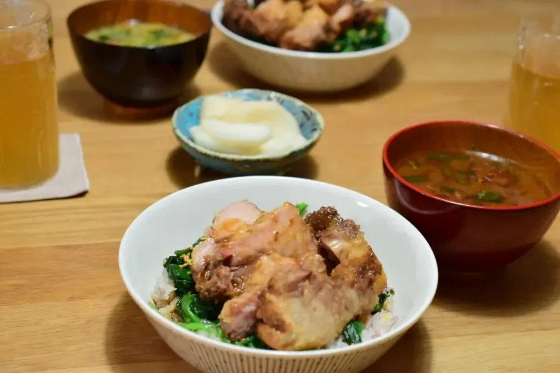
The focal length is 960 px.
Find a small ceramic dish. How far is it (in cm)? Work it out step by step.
Location: (248, 162)
Edge pixels: (177, 139), (322, 132)
Apparent span = √((322 − 177)² + (139 − 132)²) = 145 px
Real span ≈ 9.8 cm
Distance = focal length × real span / apparent span = 960 × 9.8 / 145 = 64.9 cm
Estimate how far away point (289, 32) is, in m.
0.791
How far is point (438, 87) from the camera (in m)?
0.849
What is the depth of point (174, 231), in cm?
55.8
